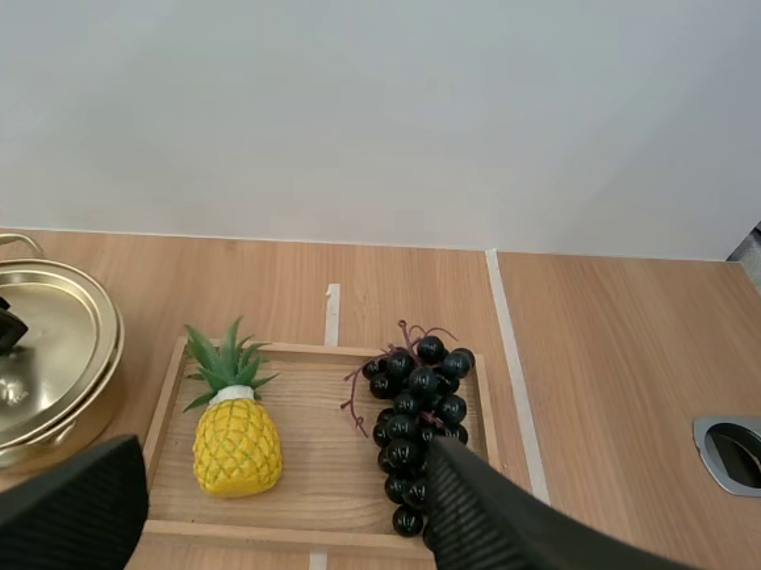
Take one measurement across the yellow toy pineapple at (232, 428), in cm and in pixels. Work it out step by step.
Physical span: about 12.5 cm
Opposite edges: (228, 330), (236, 496)
Apparent span = sqrt((236 - 228)^2 + (496 - 330)^2) = 166 px
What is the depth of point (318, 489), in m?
0.371
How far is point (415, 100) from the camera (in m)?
0.414
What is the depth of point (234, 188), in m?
0.491
